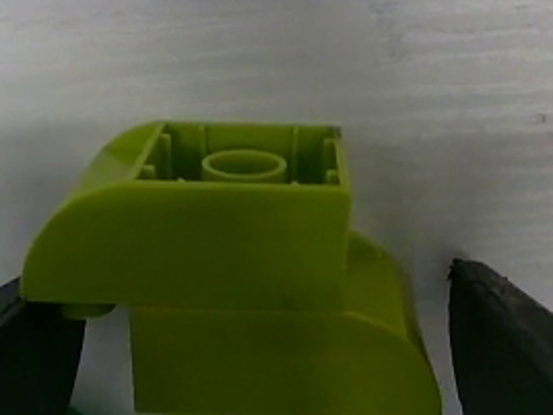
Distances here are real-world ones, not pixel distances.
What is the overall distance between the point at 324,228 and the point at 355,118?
35 mm

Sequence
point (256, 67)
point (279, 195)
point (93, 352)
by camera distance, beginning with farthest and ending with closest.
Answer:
point (93, 352)
point (256, 67)
point (279, 195)

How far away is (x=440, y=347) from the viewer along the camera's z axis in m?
0.15

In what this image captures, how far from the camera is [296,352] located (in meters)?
0.12

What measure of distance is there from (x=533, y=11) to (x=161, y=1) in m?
0.06

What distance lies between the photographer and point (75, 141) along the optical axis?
5.59 inches

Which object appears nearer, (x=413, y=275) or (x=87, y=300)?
(x=87, y=300)

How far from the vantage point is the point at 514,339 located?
0.337 ft

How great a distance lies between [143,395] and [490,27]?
8.1 centimetres

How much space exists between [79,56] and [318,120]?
0.138ft

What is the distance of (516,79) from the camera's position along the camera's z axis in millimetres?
136

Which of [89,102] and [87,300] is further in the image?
[89,102]

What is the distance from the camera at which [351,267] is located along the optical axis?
131 mm

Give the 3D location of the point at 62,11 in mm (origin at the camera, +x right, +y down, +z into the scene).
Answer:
(-35, -32, 134)

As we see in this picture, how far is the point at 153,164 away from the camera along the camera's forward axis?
0.405 feet

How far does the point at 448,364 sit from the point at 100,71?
0.279ft

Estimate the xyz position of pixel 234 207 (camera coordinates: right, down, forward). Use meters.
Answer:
(-0.006, 0.000, 0.110)

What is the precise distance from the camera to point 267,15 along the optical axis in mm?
133

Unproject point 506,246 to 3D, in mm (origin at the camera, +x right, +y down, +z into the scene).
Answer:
(42, 7, 147)

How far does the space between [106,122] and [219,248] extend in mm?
41

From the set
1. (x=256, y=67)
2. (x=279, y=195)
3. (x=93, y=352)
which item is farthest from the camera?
(x=93, y=352)

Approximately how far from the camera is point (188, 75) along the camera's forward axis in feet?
0.45
